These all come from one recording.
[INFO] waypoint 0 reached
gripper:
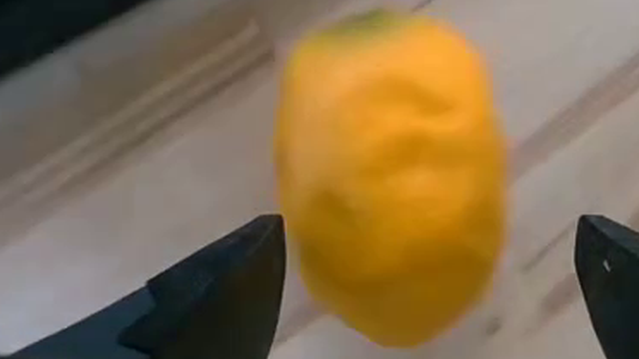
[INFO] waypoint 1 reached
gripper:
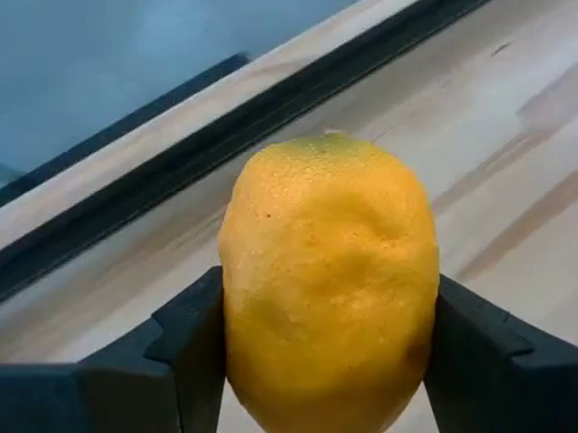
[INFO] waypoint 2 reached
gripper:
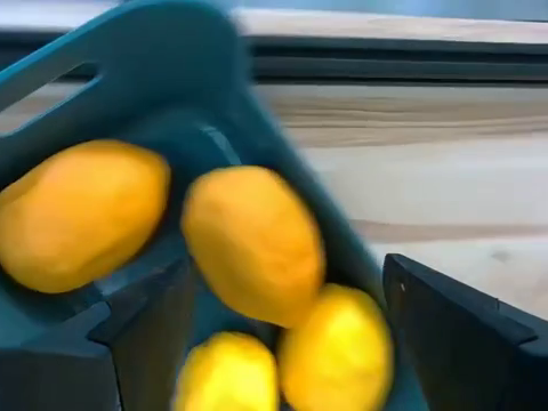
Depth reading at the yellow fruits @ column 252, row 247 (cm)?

14.8 centimeters.

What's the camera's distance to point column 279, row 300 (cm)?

15.5 centimeters.

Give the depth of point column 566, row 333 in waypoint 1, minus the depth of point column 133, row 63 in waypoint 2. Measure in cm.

9.6 centimeters.

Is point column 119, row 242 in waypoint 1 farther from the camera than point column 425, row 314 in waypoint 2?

Yes.

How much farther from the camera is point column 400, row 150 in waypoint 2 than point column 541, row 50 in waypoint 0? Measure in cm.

5.8 centimeters.

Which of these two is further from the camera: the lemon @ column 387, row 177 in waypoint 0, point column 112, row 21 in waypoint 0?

Point column 112, row 21 in waypoint 0.

